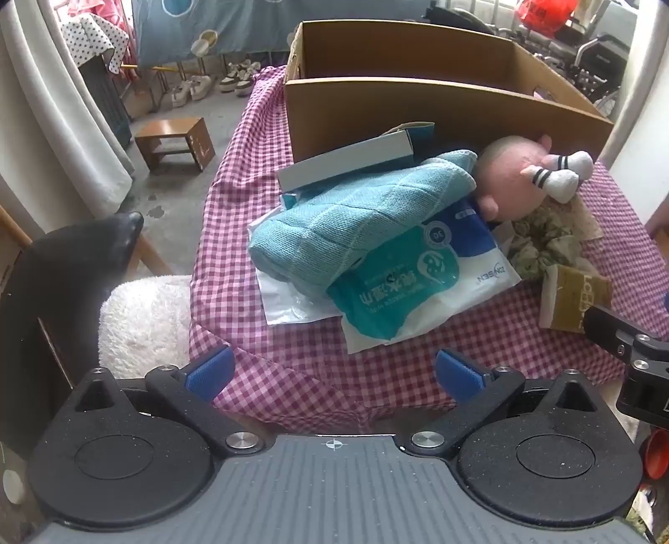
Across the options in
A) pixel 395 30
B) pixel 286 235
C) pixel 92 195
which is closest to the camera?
pixel 286 235

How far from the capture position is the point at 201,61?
55.58 inches

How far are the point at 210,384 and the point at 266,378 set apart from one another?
0.103m

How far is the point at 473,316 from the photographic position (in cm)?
23.0

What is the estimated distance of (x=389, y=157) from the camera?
8.45 inches

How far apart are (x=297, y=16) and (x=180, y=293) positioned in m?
1.664

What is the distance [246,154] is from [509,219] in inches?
11.07

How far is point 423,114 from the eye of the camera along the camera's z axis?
245mm

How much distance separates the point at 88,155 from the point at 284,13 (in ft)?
3.979

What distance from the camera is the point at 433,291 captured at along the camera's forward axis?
0.200 meters

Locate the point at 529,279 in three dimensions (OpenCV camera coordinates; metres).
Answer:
(0.174, 0.003, 0.245)

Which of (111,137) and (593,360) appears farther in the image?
(111,137)

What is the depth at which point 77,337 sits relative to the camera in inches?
11.08

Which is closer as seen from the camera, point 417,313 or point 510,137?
point 417,313

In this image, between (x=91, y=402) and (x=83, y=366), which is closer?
(x=91, y=402)

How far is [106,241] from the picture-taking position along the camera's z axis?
357 mm

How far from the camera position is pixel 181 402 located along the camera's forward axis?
72mm

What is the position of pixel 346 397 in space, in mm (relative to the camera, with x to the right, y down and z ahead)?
(7, 82, 203)

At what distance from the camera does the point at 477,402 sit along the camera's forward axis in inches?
2.89

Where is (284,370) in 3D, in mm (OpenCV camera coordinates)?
(-36, 66, 212)

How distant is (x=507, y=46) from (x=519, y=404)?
572 millimetres

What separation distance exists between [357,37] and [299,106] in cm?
28.1

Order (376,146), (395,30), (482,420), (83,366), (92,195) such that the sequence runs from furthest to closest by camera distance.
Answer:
(92,195), (395,30), (83,366), (376,146), (482,420)
